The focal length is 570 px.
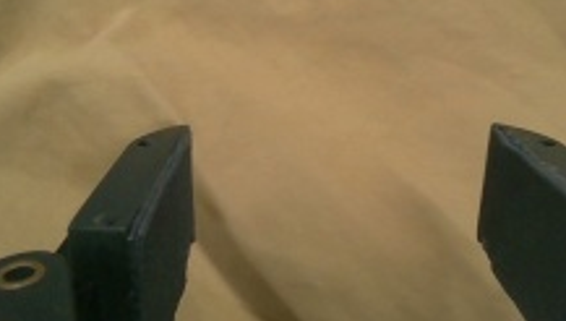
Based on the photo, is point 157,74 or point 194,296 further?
point 157,74

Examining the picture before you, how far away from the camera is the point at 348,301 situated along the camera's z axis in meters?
0.120

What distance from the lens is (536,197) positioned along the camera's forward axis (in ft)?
0.272

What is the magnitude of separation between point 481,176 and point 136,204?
0.090m

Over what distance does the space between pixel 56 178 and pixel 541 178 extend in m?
0.127

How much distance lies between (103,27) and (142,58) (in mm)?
17

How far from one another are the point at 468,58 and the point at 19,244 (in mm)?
131

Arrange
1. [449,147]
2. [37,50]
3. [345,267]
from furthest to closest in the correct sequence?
[37,50], [449,147], [345,267]

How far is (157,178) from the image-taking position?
0.263 ft

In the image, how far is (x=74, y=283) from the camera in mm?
69

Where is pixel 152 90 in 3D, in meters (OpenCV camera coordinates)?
(-0.037, -0.020, 0.159)

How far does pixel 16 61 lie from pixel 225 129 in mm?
68

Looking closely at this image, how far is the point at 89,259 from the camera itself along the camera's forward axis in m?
0.068

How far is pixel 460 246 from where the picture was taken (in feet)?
0.396

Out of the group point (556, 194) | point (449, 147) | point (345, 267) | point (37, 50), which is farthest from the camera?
point (37, 50)

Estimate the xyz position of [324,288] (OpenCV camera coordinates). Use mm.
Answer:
(9, 27, 122)

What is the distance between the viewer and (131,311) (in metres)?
0.069

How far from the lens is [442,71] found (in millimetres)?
155

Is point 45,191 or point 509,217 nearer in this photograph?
point 509,217

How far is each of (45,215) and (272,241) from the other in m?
0.066

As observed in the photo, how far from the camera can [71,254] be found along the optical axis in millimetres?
69

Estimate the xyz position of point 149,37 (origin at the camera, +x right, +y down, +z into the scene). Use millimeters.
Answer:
(-39, -36, 166)
